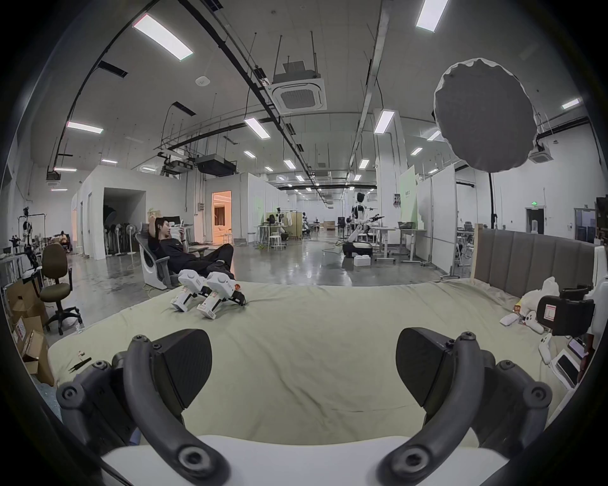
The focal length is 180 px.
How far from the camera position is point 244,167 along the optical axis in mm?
7080

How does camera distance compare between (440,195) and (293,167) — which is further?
(293,167)

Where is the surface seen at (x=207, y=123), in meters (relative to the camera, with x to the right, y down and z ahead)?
(-3.338, -4.144, 4.698)

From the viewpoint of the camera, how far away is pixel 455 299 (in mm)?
668

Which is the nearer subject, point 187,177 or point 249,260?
point 249,260

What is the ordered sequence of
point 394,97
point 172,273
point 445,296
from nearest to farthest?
1. point 445,296
2. point 172,273
3. point 394,97

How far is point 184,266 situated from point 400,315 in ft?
5.27

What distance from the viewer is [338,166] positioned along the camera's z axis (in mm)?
7664

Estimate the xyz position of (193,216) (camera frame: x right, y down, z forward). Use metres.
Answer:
(-4.467, -1.093, 6.342)

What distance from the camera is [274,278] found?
2.93 m

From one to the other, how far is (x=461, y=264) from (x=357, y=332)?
3852mm

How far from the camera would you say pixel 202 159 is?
547.9cm

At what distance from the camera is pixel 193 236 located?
20.994ft

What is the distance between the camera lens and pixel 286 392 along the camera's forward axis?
1.028ft

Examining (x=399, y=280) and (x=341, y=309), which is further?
(x=399, y=280)

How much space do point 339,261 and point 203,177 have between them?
6.75m

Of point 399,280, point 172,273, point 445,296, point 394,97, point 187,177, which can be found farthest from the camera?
point 187,177

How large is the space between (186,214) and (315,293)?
7.40m

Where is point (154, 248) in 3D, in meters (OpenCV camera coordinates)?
(-1.454, 0.045, 1.350)

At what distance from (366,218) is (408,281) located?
2220mm

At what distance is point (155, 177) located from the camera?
500.6cm

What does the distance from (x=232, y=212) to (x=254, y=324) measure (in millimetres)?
6981

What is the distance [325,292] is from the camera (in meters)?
0.94
